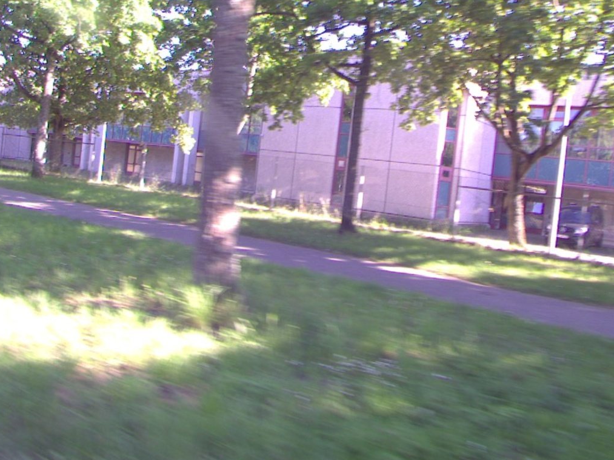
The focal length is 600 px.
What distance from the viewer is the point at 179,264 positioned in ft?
26.2

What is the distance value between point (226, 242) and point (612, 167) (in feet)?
88.3

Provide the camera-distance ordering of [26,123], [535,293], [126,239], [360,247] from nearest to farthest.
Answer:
[535,293] → [126,239] → [360,247] → [26,123]

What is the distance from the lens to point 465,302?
308 inches

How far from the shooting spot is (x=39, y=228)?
9911 millimetres

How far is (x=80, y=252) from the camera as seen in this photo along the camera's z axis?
327 inches

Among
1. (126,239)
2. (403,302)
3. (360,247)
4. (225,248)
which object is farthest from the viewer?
(360,247)

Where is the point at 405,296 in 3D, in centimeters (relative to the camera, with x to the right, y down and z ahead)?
(119, 77, 717)

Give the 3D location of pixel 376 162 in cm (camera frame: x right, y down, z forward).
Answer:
(340, -319, 2887)

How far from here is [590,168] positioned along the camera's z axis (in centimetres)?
2792

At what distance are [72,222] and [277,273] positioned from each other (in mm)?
5326

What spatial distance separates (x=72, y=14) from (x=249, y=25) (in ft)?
48.1

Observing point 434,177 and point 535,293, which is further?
point 434,177

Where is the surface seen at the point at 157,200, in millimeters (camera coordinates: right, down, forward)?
(-4343, -847, 17814)

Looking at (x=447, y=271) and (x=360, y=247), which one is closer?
(x=447, y=271)

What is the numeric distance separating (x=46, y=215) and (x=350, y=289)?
25.5ft

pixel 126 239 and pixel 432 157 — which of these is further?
pixel 432 157

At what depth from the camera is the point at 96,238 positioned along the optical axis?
9.49m

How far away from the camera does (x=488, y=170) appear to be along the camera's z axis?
3020 cm

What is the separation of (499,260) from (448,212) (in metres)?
15.7

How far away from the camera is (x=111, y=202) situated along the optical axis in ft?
51.2

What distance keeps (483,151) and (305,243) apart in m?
20.0

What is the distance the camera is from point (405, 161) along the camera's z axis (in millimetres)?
27939
